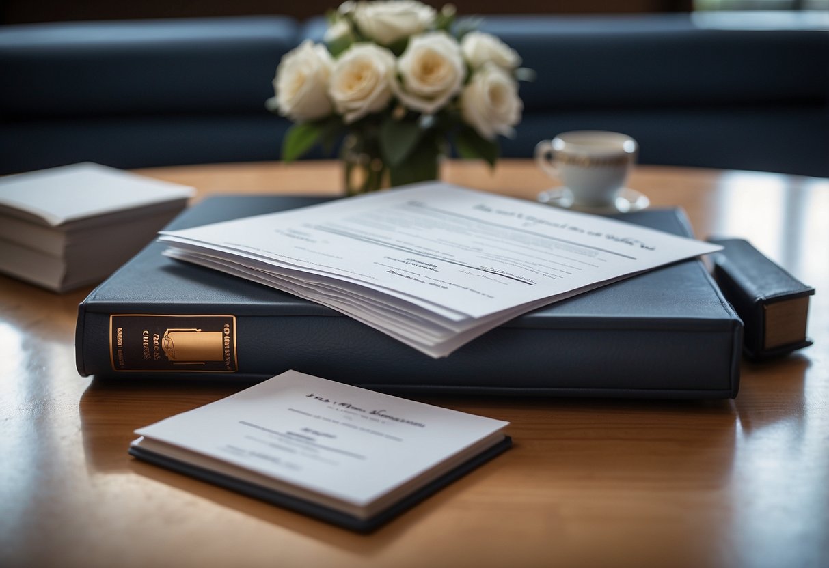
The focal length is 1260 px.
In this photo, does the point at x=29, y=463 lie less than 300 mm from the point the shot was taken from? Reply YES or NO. NO
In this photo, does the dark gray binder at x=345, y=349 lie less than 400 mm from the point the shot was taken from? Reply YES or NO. NO
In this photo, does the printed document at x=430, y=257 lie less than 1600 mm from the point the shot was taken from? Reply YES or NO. YES
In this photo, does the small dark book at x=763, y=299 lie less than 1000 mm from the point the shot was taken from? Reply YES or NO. YES
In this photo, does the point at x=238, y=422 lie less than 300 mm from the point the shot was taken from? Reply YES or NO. NO
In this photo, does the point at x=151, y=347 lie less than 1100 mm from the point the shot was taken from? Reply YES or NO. YES
